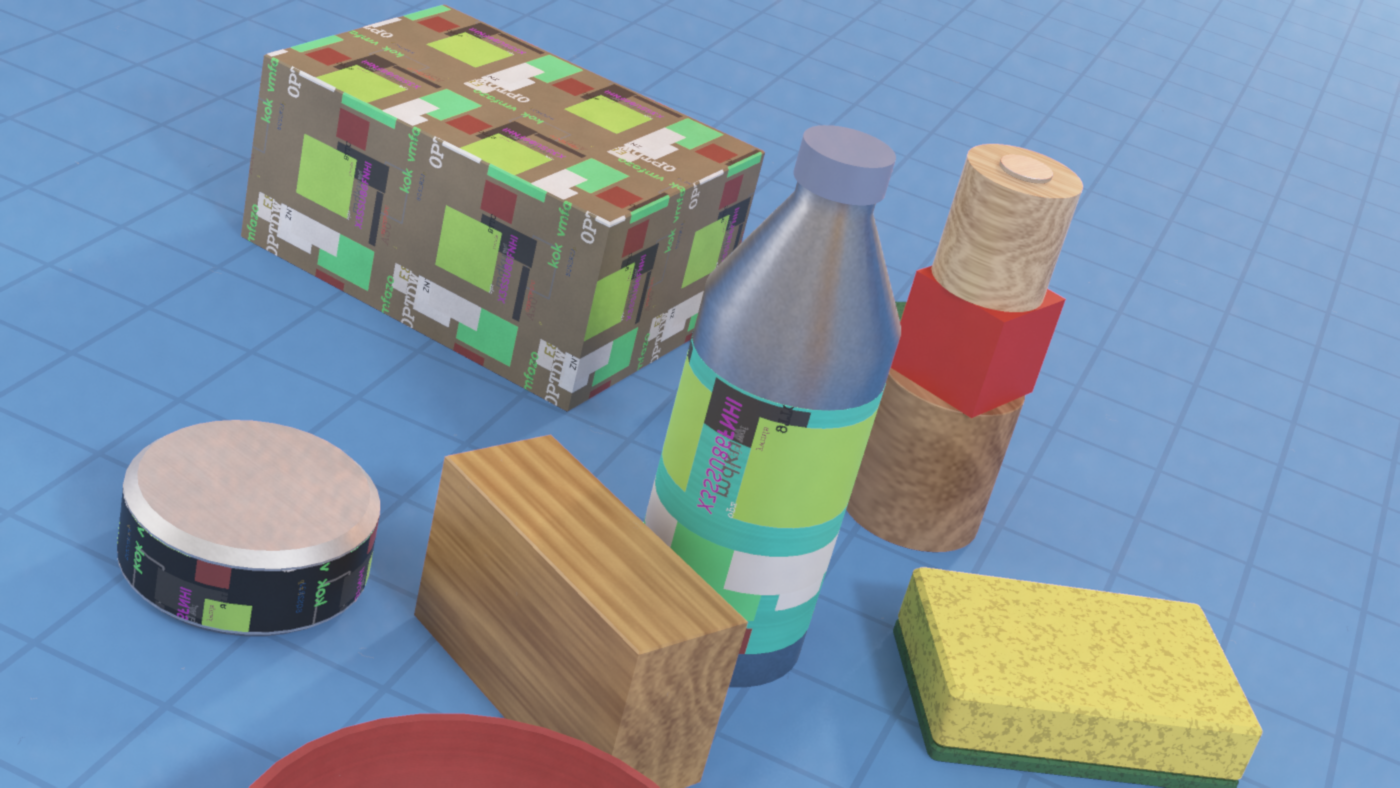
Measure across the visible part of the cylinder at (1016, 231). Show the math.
Real size ≈ 4.3 cm
Edges: (950, 209), (1061, 246)
Apparent size = √((1061 - 950)² + (246 - 209)²) = 117 px
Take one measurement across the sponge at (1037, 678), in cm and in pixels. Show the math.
Real size ≈ 12.2 cm
Edges: (901, 660), (1250, 707)
Apparent size = √((1250 - 901)² + (707 - 660)²) = 352 px
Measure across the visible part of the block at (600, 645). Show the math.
Real size ≈ 12.3 cm
Edges: (438, 491), (709, 749)
Apparent size = √((709 - 438)² + (749 - 491)²) = 374 px
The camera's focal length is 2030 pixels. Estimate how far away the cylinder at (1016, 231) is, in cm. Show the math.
Distance from the camera = focal length · real size / apparent size = 2030 · 4.3 / 117 = 74.6 cm
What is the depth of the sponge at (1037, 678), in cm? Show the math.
Distance from the camera = focal length · real size / apparent size = 2030 · 12.2 / 352 = 70.4 cm
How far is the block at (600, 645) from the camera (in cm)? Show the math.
Distance from the camera = focal length · real size / apparent size = 2030 · 12.3 / 374 = 66.8 cm
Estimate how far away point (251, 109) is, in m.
1.017
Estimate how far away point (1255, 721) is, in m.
0.703
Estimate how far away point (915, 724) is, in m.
0.708
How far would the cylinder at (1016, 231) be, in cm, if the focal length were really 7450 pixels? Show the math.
Distance from the camera = focal length · real size / apparent size = 7450 · 4.3 / 117 = 273.8 cm
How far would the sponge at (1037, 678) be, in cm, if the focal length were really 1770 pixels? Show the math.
Distance from the camera = focal length · real size / apparent size = 1770 · 12.2 / 352 = 61.3 cm
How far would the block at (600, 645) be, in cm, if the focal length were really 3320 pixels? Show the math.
Distance from the camera = focal length · real size / apparent size = 3320 · 12.3 / 374 = 109.2 cm
